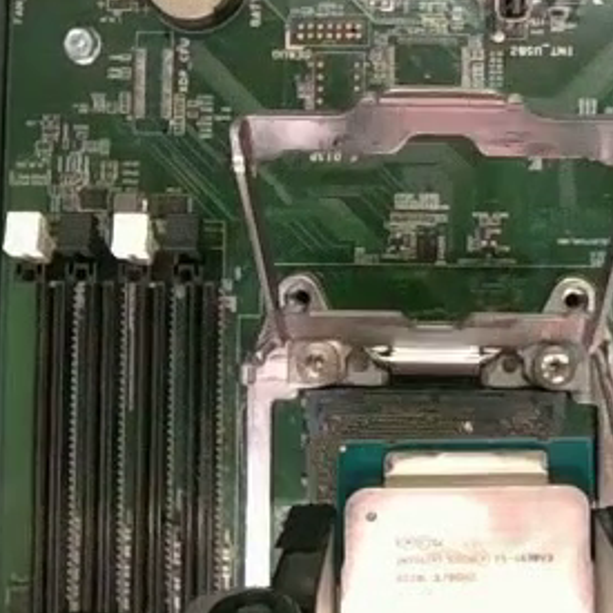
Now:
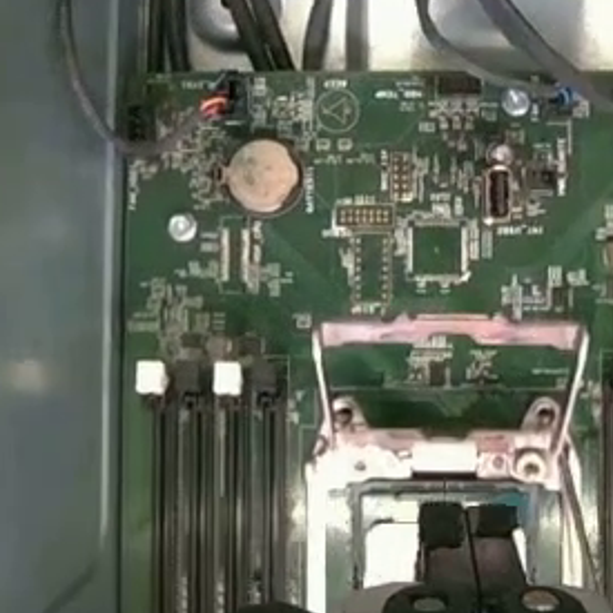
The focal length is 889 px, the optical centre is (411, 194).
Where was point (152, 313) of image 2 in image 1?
[41, 161]
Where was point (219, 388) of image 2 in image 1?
[120, 249]
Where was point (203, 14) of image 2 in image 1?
out of view
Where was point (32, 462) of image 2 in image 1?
out of view
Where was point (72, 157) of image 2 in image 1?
out of view
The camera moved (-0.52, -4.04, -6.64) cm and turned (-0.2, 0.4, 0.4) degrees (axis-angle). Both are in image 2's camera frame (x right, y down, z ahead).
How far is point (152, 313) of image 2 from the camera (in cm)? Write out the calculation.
Match in image 1: (41, 161)
Lens distortion: small
Without the rotation = (41, 161) rotated by (0.2, -0.4, -0.4) degrees = (33, 160)
Parallax in y = 160 - 313 = -153 px
Pixels from centre = 160 - 194 = -34 px
Depth = (focal length * move down - pixels from centre * move ahead) / parallax = (889 * (-4.04) - (-34) * (-6.64)) / (-153) = (-3591.56 - 225.76) / (-153) = -3817.32 / (-153) = 24.9 cm
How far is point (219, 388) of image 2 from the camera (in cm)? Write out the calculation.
Match in image 1: (120, 249)
Lens distortion: small
Without the rotation = (120, 249) rotated by (0.2, -0.4, -0.4) degrees = (114, 248)
Parallax in y = 248 - 388 = -140 px
Pixels from centre = 248 - 194 = 54 px
Depth = (focal length * move down - pixels from centre * move ahead) / parallax = (889 * (-4.04) - 54 * (-6.64)) / (-140) = (-3591.56 - (-358.56)) / (-140) = -3233 / (-140) = 23.1 cm
